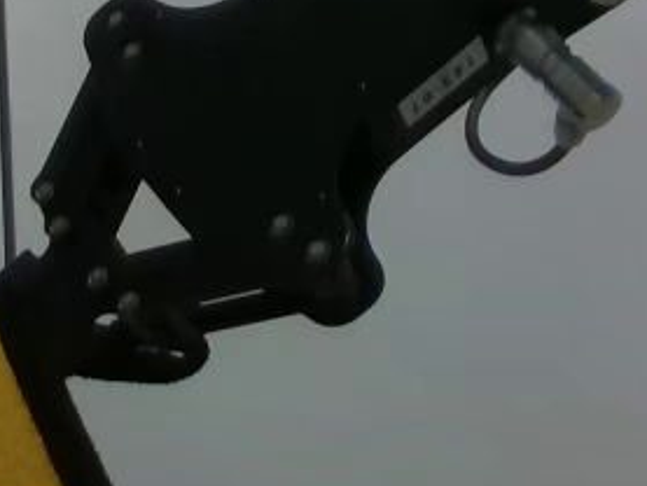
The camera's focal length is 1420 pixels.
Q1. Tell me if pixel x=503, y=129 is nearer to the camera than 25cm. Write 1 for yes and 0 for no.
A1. 0

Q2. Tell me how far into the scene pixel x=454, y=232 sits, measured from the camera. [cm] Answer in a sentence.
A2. Pixel x=454, y=232 appears at a camera distance of 57.4cm.

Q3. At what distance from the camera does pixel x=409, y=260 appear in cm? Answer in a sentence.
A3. Measured from the camera, pixel x=409, y=260 is 56.4cm away.

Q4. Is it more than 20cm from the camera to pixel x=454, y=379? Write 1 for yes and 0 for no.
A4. 1

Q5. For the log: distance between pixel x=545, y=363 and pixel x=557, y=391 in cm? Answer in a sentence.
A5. The estimated distance from pixel x=557, y=391 to pixel x=545, y=363 is 1.2cm.

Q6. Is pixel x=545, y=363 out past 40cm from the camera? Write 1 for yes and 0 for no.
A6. 1

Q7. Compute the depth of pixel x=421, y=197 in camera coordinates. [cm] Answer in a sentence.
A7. The scene depth at pixel x=421, y=197 is 58.0cm.

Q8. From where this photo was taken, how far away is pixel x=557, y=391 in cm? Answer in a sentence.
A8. The distance from the camera to pixel x=557, y=391 comes out to 55.2cm.

